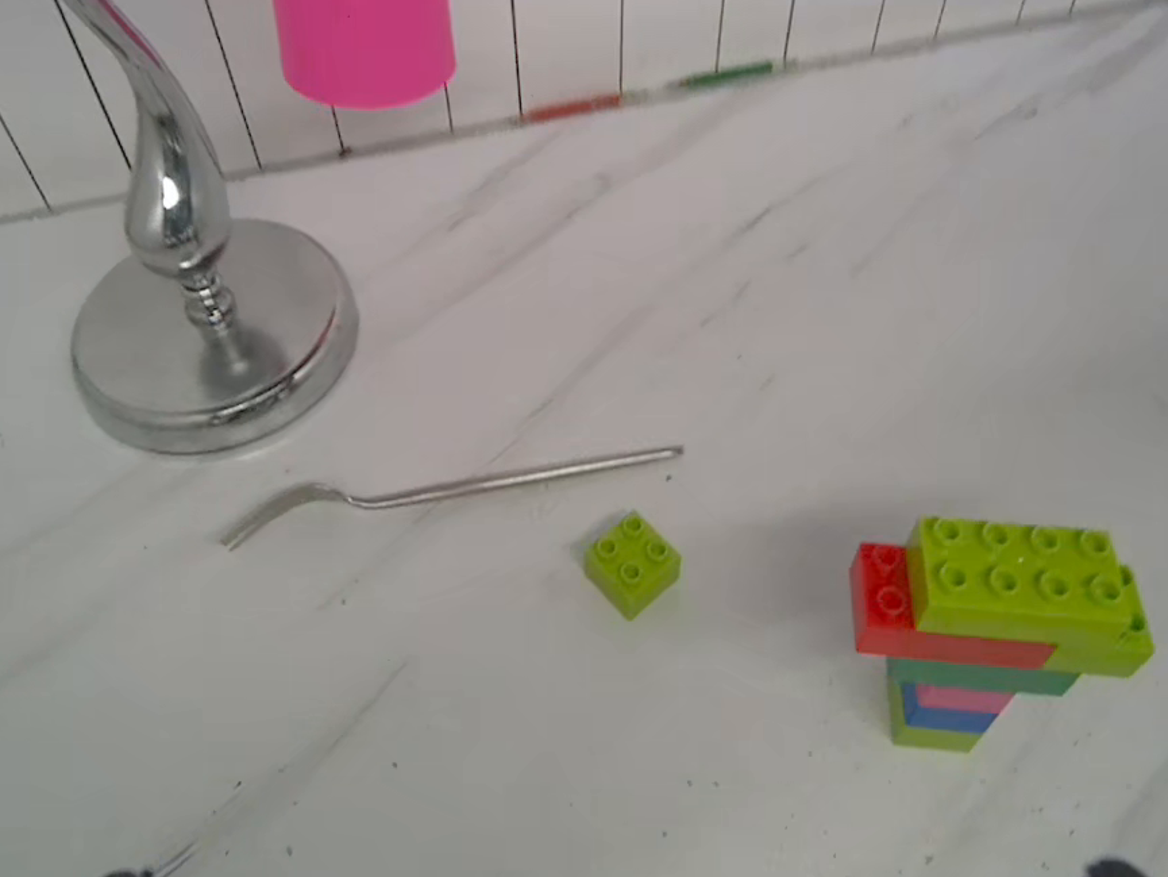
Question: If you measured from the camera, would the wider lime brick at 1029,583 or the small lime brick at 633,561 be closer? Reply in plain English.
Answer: Comparing how far the wider lime brick at 1029,583 and the small lime brick at 633,561 are from the camera, the nearer is the wider lime brick.

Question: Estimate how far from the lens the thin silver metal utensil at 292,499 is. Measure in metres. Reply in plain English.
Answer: The estimated depth of the thin silver metal utensil at 292,499 from the camera is 0.441m.

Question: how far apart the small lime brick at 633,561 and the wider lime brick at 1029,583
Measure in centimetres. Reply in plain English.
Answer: The small lime brick at 633,561 and the wider lime brick at 1029,583 are 16.2cm apart.

